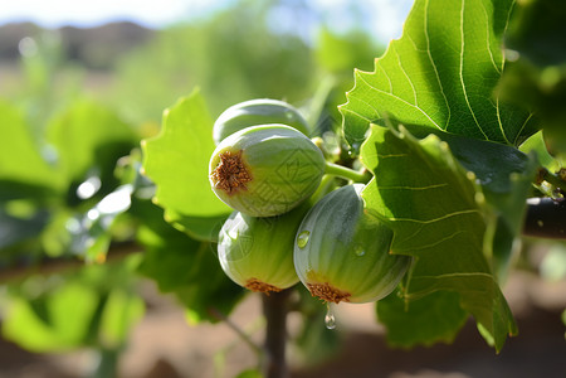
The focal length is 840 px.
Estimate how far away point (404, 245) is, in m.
0.292
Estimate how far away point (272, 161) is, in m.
0.292
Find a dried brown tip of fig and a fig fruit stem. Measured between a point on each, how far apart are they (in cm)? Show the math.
Dried brown tip of fig: at (230, 173), depth: about 29.3 cm
Fig fruit stem: at (347, 173), depth: about 32.1 cm
Gap across the image: about 4.3 cm
Depth gap = 32.1 - 29.3 = 2.8 cm
Straight-line distance = sqrt(gap across the image^2 + depth gap^2) = sqrt(4.3^2 + 2.8^2) = 5.1 cm
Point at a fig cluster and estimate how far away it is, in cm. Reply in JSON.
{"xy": [294, 211], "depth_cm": 31.6}
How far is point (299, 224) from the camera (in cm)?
31.3
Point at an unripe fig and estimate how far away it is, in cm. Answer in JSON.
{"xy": [346, 251], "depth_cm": 29.4}
